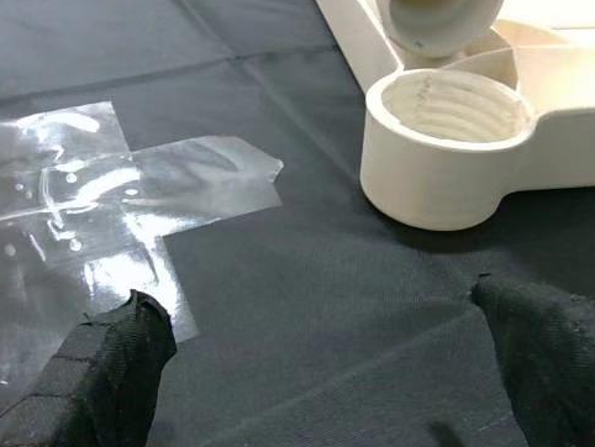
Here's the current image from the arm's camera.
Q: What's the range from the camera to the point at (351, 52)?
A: Approximately 0.318 metres.
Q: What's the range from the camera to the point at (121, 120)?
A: Approximately 0.280 metres.
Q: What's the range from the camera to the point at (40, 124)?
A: Approximately 0.274 metres.
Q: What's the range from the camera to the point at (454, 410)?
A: Approximately 0.158 metres.
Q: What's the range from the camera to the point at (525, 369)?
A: Approximately 0.085 metres.
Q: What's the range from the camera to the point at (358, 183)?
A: Approximately 0.243 metres.
